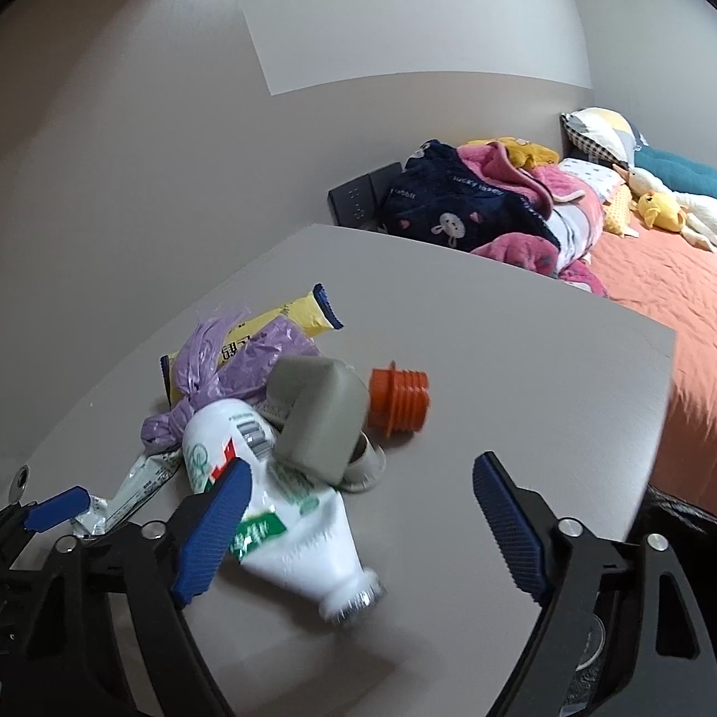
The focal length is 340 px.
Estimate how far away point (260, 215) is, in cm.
42.1
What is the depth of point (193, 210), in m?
0.35
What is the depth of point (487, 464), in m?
0.10
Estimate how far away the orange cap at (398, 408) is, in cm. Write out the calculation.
Physical size ≈ 3.3 cm
Opposite edges: (397, 430), (400, 370)
Apparent size = √((400 - 397)² + (430 - 370)²) = 60 px
Distance = focal length · physical size / apparent size = 340 · 3.3 / 60 = 18.7 cm
